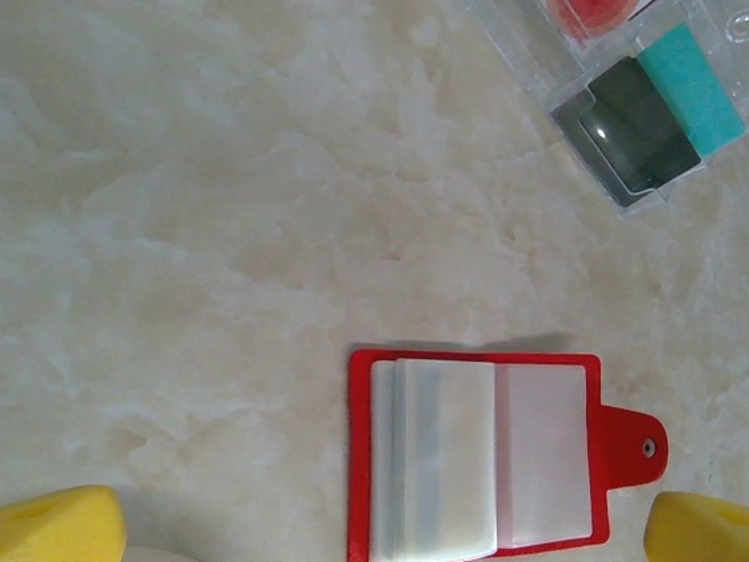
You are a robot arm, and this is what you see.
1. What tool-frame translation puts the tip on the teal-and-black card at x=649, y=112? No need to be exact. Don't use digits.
Right one hundred sixty-seven millimetres, up forty-eight millimetres, forward two hundred eighty-six millimetres
